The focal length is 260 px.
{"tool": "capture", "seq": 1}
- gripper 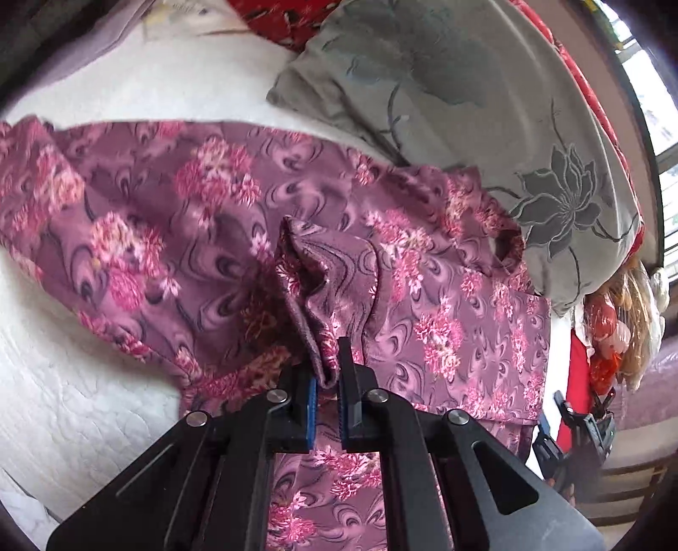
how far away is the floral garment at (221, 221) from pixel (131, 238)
0.063 m

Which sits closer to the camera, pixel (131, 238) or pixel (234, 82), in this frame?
Pixel (131, 238)

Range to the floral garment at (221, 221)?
0.157 m

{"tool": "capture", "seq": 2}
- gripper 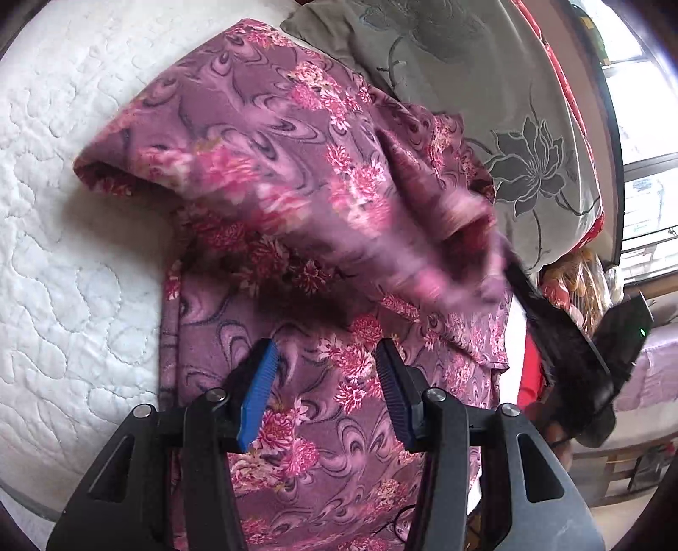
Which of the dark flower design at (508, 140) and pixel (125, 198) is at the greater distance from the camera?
The dark flower design at (508, 140)

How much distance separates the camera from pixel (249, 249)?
0.119 m

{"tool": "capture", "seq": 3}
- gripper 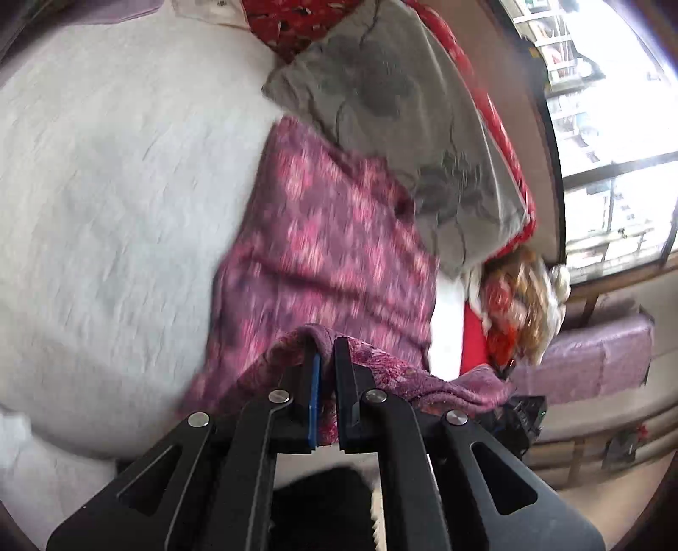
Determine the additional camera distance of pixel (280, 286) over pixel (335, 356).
0.132 m

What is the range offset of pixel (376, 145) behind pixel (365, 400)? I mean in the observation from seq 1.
0.153 m

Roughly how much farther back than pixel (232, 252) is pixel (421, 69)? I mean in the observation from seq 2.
0.089 m

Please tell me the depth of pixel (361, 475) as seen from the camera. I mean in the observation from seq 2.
0.142 m

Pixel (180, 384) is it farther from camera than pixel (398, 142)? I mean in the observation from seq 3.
No

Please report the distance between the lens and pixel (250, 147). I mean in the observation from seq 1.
0.175 m

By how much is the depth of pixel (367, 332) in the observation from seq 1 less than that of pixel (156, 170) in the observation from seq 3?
0.043 m

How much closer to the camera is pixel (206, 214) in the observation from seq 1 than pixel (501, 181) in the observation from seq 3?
0.274 m

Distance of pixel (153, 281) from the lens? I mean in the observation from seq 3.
0.167 m

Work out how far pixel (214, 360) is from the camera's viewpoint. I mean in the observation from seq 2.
0.100 m

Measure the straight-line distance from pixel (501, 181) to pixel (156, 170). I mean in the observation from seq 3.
0.577 m

